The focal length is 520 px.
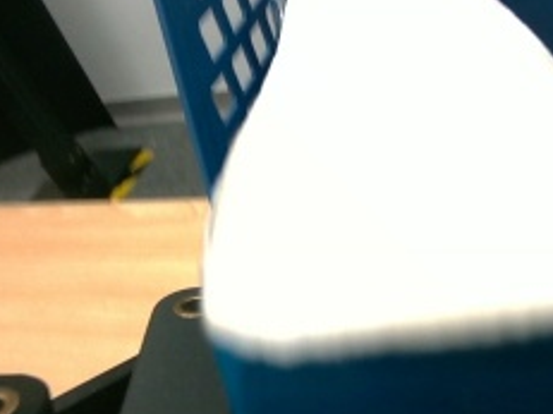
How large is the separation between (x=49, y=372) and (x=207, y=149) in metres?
0.307

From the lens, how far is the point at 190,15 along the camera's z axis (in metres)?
0.153

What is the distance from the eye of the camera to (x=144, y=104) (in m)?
1.750

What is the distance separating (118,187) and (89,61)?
433mm

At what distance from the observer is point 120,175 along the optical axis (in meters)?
1.575

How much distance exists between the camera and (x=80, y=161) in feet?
5.138

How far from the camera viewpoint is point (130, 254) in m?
0.461

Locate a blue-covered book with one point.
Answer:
[453, 223]

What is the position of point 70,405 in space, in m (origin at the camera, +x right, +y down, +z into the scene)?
(-0.028, 0.027, 0.076)

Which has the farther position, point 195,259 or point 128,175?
point 128,175

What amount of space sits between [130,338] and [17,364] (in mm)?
90

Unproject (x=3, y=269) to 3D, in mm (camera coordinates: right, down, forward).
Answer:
(-243, 55, 501)

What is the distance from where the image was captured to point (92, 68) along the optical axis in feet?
5.540

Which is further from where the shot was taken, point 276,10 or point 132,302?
point 132,302

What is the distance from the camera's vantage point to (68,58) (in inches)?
56.53

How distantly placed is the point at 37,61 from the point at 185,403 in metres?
1.530

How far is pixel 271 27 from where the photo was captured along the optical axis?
0.198m

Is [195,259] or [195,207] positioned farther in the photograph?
[195,207]
